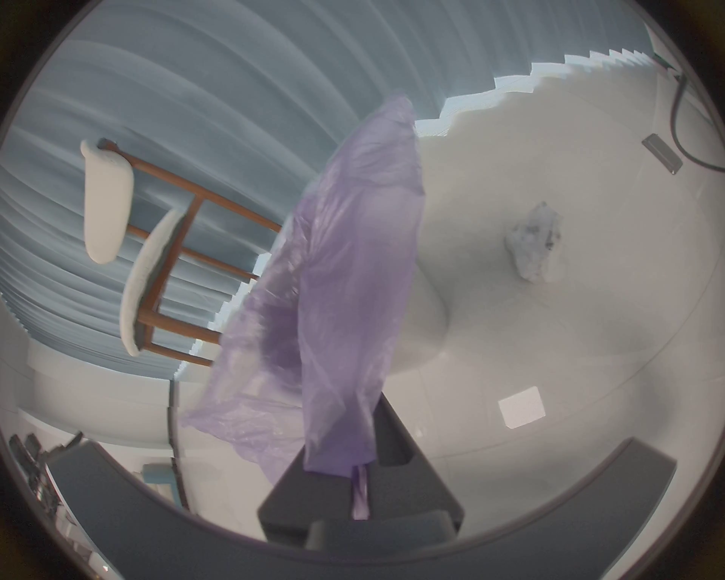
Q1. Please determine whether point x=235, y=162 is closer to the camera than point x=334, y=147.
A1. yes

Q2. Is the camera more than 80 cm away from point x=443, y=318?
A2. no

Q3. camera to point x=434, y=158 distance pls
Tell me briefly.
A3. Point x=434, y=158 lies at roughly 46.6 cm from the camera.

